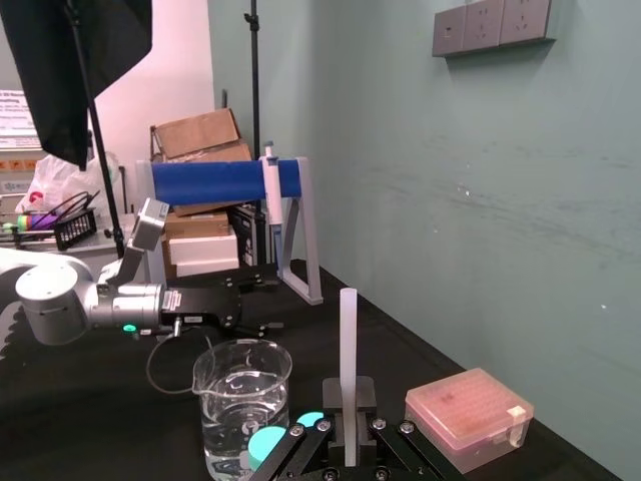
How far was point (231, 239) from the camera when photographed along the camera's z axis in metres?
1.849

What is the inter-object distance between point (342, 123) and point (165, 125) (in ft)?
3.023

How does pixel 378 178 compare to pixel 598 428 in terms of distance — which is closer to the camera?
pixel 598 428

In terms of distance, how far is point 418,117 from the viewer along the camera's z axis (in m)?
0.985

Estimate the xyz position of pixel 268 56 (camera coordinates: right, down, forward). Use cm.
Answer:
(-24.4, -83.6, 172.4)

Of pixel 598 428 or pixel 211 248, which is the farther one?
pixel 211 248

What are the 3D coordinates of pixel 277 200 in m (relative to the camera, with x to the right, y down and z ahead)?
(-0.081, -0.081, 0.691)

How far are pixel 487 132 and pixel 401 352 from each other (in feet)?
1.631

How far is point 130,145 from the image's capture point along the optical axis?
2342 mm

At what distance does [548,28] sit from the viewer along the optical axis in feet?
2.180

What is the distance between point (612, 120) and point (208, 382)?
2.286ft

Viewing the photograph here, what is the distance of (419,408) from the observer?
1.423 feet

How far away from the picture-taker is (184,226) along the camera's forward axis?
1.829 metres

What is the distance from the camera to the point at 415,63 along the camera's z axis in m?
0.968

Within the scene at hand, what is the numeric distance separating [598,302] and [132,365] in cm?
75.8

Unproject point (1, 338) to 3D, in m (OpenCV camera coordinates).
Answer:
(-0.518, 0.147, 0.627)

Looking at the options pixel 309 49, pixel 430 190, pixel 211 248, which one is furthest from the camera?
pixel 211 248

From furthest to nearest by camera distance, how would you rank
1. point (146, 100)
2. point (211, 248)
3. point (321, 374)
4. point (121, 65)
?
1. point (146, 100)
2. point (211, 248)
3. point (121, 65)
4. point (321, 374)

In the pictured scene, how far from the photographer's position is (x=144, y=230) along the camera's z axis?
15.67 inches

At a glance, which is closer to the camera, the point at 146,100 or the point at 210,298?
the point at 210,298

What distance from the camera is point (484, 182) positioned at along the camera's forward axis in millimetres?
839

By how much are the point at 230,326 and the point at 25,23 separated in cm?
108.2

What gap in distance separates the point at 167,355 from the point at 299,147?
1.142m
